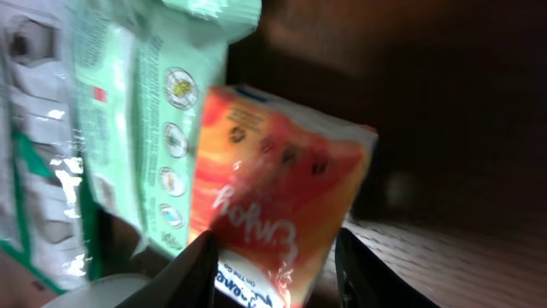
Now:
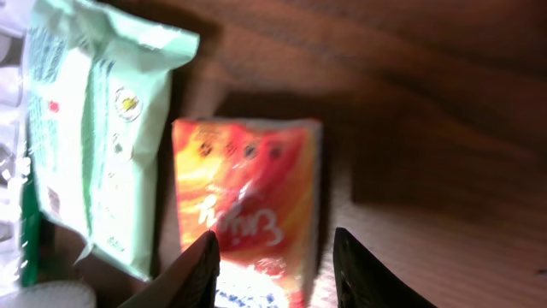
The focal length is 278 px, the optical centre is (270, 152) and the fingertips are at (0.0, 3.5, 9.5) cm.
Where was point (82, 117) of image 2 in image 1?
[129, 105]
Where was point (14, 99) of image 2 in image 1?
[62, 92]
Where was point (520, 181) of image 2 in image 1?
out of view
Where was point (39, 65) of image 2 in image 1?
[82, 49]
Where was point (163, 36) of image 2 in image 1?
[219, 2]
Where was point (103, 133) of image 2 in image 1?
[155, 122]
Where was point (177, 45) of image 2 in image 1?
[236, 12]
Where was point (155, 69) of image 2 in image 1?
[210, 44]
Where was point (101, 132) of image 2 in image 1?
[152, 120]
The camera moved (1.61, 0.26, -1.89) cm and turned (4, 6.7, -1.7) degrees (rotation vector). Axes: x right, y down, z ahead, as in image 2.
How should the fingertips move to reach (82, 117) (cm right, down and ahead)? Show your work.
Same point in image 1: (129, 105)
Lens distortion: small
With the camera's turn undone = (129, 105) rotated by (-4, -6.7, 1.7) degrees = (88, 117)
Parallax in x = 88 - 82 = 6 px, too small to triangulate
Estimated depth: about 11.9 cm
Right of the camera: about -8.2 cm
Down from the camera: about -1.5 cm
Offset = (right, down, depth) - fingertips = (-8.2, -1.5, 11.9) - (0.0, 3.5, 9.5) = (-8.2, -5.0, 2.4) cm
Is that point where the fingertips would close? no
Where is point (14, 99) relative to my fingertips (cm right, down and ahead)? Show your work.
Same point in image 1: (62, 92)
Lens distortion: small
With the camera's turn undone = (62, 92) rotated by (-4, -6.7, 1.7) degrees = (12, 100)
Parallax in x = 12 - 14 = -2 px, too small to triangulate
Estimated depth: about 14.0 cm
Right of the camera: about -13.1 cm
Down from the camera: about -2.7 cm
Offset = (right, down, depth) - fingertips = (-13.1, -2.7, 14.0) - (0.0, 3.5, 9.5) = (-13.1, -6.2, 4.5) cm
Is that point where the fingertips would close? no
